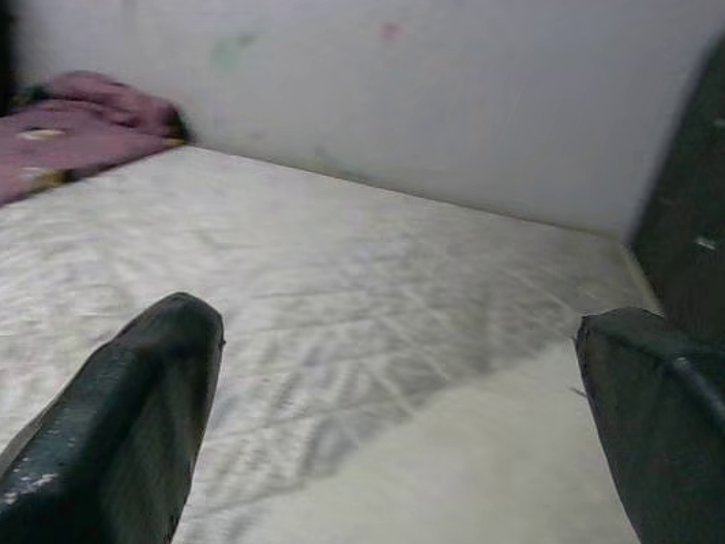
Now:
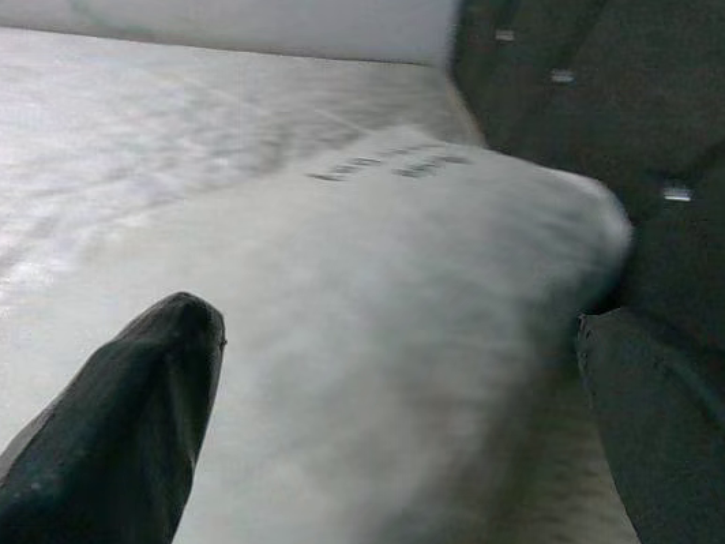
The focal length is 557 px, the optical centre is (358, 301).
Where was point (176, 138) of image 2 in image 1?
[397, 285]
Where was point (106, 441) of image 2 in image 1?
on the gripper
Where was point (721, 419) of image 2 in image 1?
on the gripper
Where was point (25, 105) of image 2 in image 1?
[281, 237]
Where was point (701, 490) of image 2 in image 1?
on the gripper
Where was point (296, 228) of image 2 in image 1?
[572, 443]
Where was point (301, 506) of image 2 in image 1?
out of view
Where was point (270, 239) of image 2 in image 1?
[554, 450]
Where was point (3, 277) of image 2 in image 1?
[287, 398]
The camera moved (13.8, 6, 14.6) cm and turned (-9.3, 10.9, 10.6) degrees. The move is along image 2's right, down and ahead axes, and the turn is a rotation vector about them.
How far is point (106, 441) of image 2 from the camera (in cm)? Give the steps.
In image 1: it moves with the camera, so can't triangulate
Estimated depth ≈ 6.2 cm
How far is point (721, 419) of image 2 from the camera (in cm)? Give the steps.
In image 1: it moves with the camera, so can't triangulate
Estimated depth ≈ 6.6 cm
